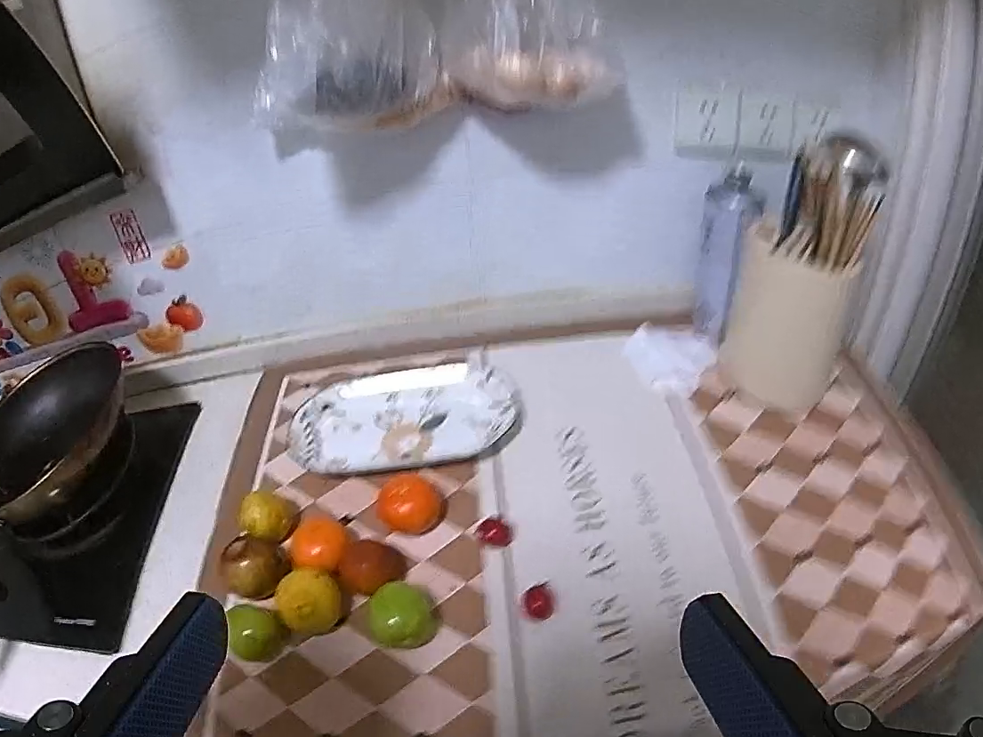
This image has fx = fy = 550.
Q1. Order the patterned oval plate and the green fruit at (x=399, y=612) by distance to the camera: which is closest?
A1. the green fruit

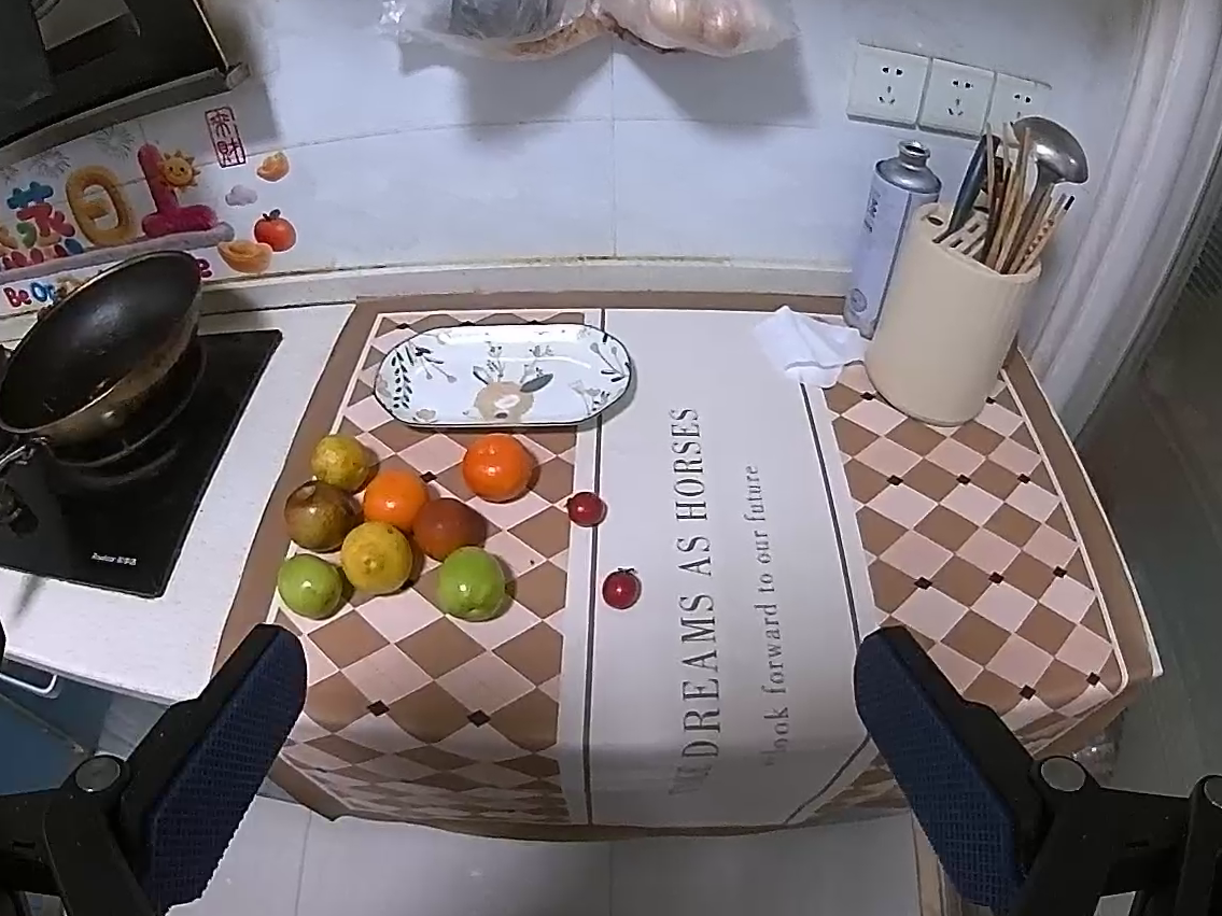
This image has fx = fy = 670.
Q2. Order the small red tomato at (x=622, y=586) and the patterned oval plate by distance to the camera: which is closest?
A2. the small red tomato

